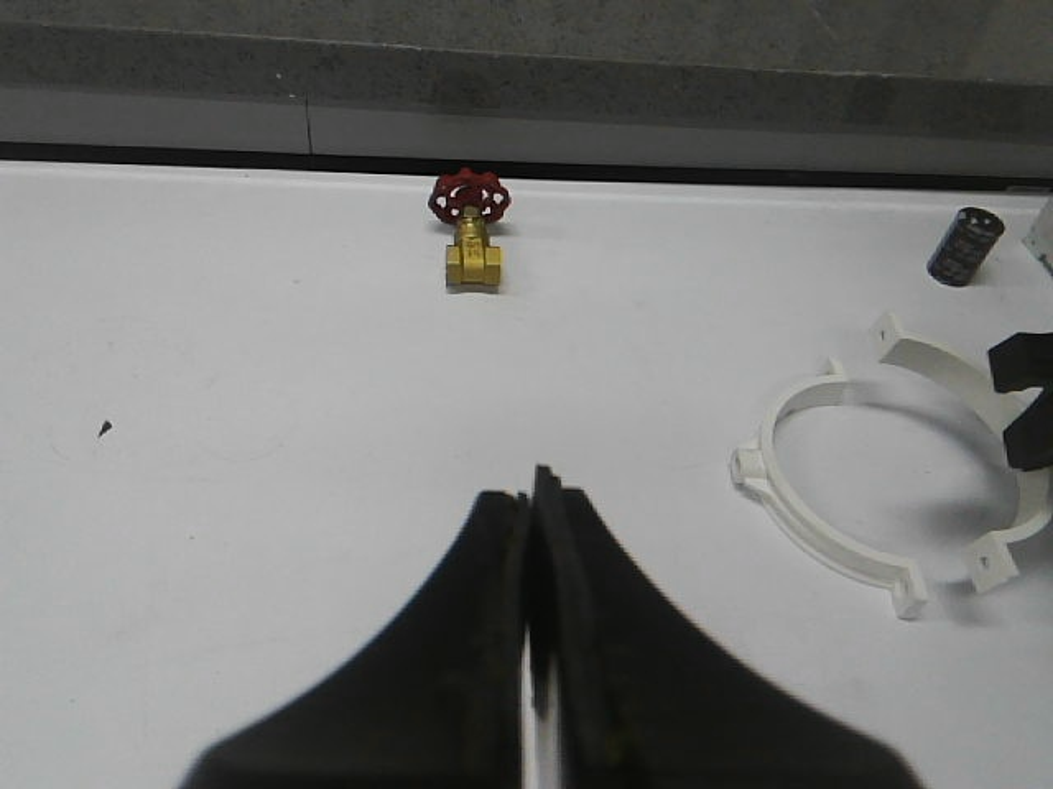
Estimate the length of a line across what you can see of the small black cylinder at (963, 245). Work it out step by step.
Real span ≈ 2.9 cm
Opposite edges: (945, 234), (984, 259)
Span in the image = √((984 − 945)² + (259 − 234)²) = 46 px
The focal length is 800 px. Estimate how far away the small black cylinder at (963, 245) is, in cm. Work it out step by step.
Distance from the camera = focal length × real span ÷ span in the image = 800 × 2.9 ÷ 46 = 50.4 cm
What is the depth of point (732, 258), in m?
0.55
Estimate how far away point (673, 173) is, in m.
0.60
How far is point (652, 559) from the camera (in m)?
0.38
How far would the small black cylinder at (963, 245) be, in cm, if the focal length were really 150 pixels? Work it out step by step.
Distance from the camera = focal length × real span ÷ span in the image = 150 × 2.9 ÷ 46 = 9.5 cm
